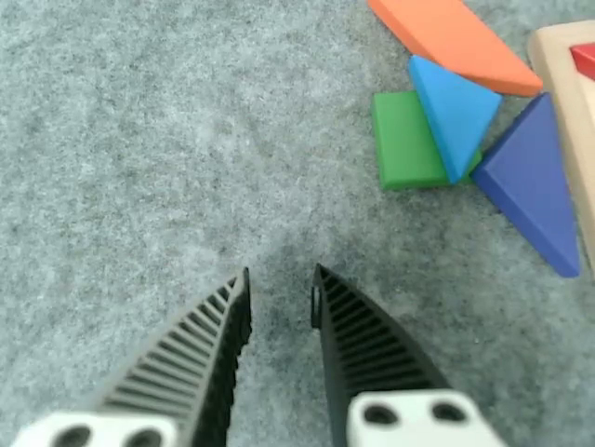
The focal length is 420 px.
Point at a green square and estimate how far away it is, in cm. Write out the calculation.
Pixel: (405, 139)
Opposite edges: (404, 92), (415, 187)
Span in pixels = sqrt((415 - 404)^2 + (187 - 92)^2) = 96 px
Real span: about 3.4 cm
Depth = focal length * real span / span in pixels = 420 * 3.4 / 96 = 14.9 cm
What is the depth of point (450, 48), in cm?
14.6
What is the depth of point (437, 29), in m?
0.15
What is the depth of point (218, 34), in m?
0.17
